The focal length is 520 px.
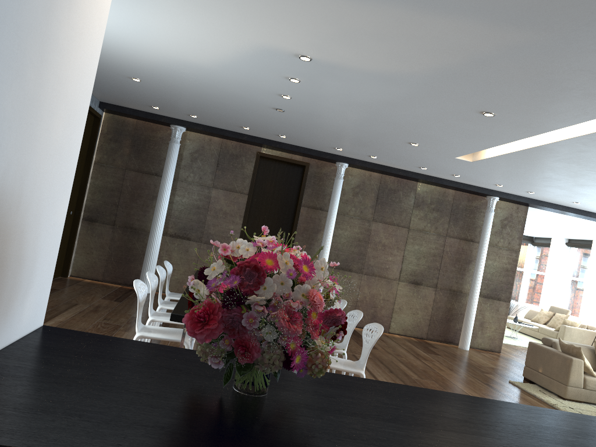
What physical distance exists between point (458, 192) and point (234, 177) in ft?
13.9

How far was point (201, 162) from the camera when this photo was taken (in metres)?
9.18

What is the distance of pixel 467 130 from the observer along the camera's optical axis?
228 inches

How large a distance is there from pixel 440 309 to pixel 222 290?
8792mm

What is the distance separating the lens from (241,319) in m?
1.50

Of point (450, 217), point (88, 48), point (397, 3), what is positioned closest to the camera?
point (88, 48)

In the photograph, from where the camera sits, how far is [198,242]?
9184 mm

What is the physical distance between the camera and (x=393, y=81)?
4.64 m

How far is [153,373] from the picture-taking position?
5.53 feet

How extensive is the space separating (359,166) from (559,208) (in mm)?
3893

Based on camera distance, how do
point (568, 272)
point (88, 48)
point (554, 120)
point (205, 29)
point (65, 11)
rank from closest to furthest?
point (65, 11) < point (88, 48) < point (205, 29) < point (554, 120) < point (568, 272)

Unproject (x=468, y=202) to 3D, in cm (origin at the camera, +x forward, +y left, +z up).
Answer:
(988, -327, 40)

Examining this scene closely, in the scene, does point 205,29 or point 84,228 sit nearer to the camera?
point 205,29

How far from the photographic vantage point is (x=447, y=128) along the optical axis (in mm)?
5886

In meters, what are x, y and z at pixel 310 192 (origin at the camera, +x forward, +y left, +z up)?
(9.46, -0.23, 0.56)

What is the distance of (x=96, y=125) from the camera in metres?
8.73

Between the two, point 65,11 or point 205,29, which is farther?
point 205,29

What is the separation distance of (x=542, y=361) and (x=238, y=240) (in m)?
7.08

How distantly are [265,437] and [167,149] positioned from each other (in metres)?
8.28

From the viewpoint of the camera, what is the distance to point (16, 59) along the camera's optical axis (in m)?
1.33

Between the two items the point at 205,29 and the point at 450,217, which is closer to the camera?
the point at 205,29

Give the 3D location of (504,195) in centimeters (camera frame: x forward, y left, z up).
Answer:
(952, -382, 52)

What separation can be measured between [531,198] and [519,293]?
9184mm
